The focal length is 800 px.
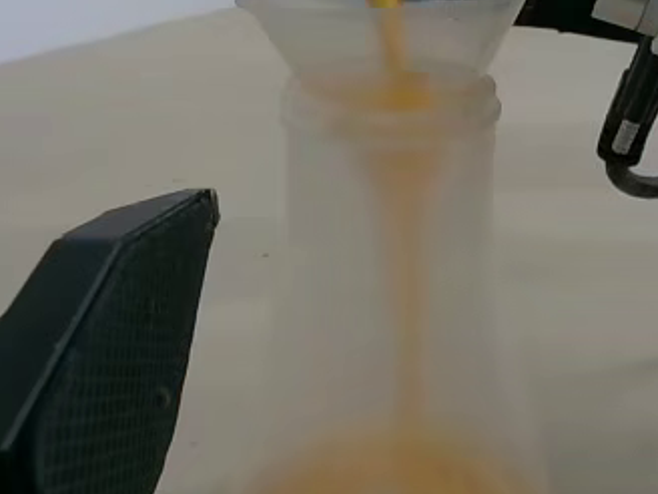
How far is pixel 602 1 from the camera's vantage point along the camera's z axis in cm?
15.1

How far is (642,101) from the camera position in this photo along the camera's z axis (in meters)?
0.17

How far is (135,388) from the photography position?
7.8 centimetres

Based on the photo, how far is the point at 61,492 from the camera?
2.59 inches

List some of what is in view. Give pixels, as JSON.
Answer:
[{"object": "funnel", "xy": [386, 33]}, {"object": "bottle", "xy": [390, 350]}]
